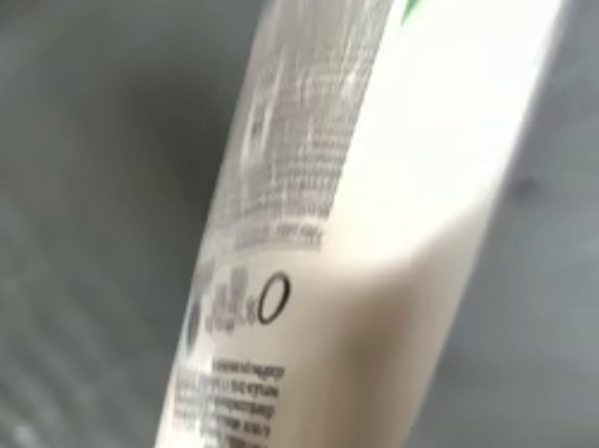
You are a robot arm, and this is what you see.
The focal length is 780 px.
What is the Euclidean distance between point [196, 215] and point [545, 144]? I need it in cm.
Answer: Best guess: 8.6 cm.
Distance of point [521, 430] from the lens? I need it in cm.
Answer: Approximately 19.4 cm.
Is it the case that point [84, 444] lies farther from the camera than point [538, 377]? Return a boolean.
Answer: true
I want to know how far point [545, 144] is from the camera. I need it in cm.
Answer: Around 18.1 cm.
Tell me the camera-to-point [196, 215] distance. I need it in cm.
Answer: Maybe 19.9 cm.
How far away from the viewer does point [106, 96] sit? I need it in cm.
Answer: Maybe 19.7 cm.
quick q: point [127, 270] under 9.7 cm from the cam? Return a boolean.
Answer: false
